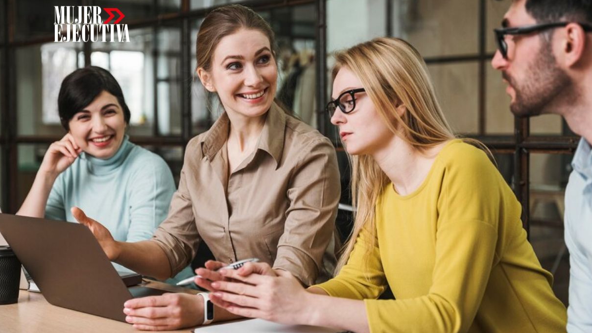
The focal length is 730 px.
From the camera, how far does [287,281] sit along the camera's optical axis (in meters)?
1.38

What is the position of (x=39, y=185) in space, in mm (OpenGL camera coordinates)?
(-931, -70, -2652)

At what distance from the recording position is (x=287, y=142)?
6.92 ft

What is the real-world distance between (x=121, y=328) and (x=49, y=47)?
3.46 metres

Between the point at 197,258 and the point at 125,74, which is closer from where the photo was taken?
the point at 197,258

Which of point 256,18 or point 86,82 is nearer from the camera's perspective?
point 256,18

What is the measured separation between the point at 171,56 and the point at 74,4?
1.07 m

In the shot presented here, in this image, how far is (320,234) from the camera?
6.55 ft

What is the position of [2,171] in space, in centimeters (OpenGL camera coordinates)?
(-197, -3, -489)

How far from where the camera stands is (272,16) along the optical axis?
342 centimetres

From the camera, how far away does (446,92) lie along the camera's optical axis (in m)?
6.80

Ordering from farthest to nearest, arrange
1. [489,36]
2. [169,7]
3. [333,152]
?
[489,36] → [169,7] → [333,152]

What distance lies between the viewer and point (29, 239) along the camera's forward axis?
5.77 ft

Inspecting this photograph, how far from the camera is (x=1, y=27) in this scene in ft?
16.0

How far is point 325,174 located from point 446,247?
26.3 inches

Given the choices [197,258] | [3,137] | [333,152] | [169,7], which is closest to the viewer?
[333,152]

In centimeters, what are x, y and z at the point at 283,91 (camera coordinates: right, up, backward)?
(-5, 27, -260)

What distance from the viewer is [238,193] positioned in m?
2.13

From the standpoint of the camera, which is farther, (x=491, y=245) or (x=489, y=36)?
(x=489, y=36)

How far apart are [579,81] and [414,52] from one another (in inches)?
18.6

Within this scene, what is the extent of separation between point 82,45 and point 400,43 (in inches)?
122

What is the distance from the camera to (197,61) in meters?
2.32

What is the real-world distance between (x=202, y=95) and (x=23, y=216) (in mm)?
2017
